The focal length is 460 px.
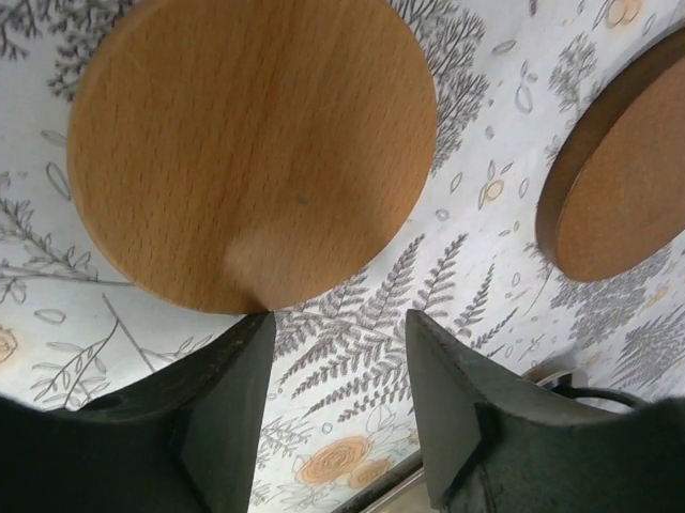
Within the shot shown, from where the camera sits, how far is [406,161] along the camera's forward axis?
12.6cm

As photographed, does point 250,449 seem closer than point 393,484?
Yes

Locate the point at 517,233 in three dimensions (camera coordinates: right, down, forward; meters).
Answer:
(0.069, -0.009, 0.182)

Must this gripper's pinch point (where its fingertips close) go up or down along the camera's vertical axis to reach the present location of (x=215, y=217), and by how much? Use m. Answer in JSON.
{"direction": "up", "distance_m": 0.030}

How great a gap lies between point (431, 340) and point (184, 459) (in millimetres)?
64

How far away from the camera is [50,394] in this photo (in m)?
0.133

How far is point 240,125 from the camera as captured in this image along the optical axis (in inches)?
3.92

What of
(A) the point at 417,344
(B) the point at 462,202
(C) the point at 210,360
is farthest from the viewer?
(B) the point at 462,202

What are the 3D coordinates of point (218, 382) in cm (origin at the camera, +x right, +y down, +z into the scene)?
(-2.3, 2.3, 8.5)

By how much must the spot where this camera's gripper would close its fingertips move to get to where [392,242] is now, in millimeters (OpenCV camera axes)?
(19, -25, 6)

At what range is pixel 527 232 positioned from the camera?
0.607ft

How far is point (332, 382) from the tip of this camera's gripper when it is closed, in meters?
0.052

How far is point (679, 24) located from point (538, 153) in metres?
0.060

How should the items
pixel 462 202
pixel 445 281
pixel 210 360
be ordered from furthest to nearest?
pixel 445 281
pixel 462 202
pixel 210 360

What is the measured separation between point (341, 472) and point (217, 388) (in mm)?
191

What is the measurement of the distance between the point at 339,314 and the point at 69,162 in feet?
0.328

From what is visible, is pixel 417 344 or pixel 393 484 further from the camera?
pixel 393 484

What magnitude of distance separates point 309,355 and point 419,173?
0.268 feet

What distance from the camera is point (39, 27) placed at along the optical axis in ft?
0.269

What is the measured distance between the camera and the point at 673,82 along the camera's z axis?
0.488 ft

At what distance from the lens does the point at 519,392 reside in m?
0.080

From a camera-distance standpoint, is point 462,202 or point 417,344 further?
point 462,202

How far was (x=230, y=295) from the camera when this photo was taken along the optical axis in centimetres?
12.9

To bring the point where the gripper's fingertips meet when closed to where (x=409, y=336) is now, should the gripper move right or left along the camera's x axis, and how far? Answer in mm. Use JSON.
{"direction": "right", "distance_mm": 22}

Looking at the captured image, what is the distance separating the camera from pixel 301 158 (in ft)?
0.364

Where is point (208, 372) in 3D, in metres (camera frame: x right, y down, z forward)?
(-0.026, 0.023, 0.090)
